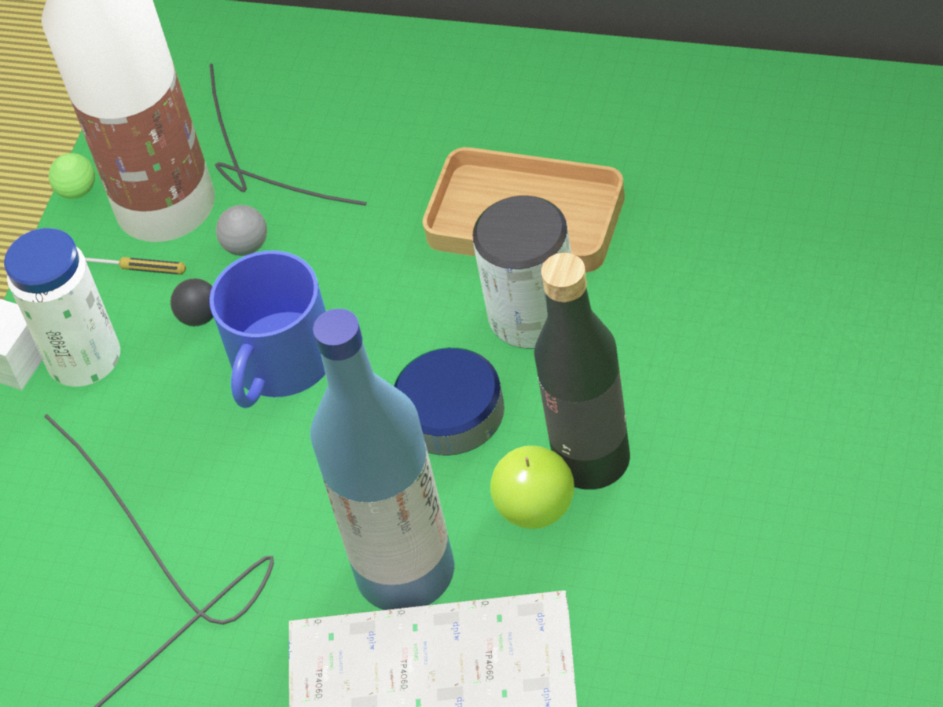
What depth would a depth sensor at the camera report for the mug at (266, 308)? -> 1.90 metres
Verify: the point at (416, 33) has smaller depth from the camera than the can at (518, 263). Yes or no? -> no
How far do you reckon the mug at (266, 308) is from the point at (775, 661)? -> 0.52 metres
